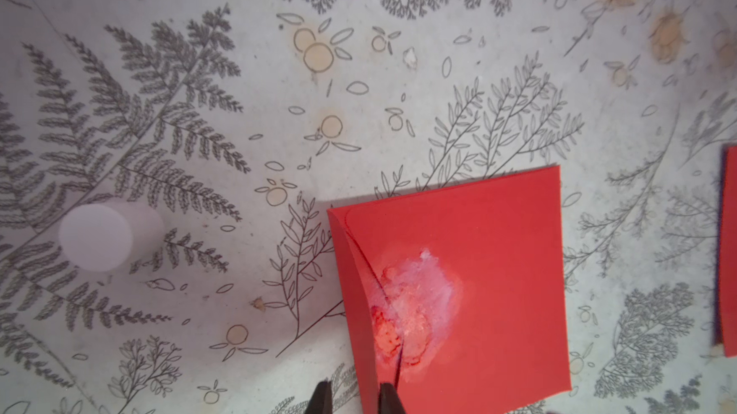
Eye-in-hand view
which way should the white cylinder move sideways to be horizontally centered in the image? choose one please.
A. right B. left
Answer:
A
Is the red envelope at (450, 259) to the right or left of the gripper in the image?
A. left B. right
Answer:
B
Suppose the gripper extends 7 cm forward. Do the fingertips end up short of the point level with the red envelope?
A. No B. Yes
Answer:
A
